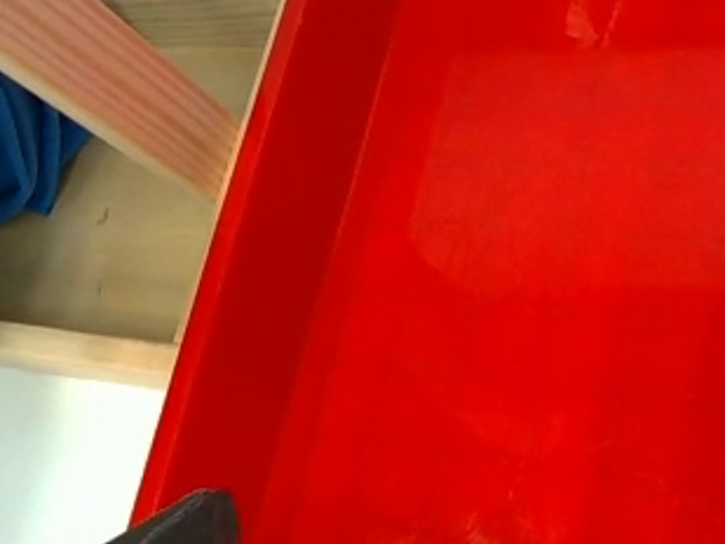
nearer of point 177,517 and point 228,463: point 177,517
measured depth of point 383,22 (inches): 21.4
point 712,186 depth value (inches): 17.0
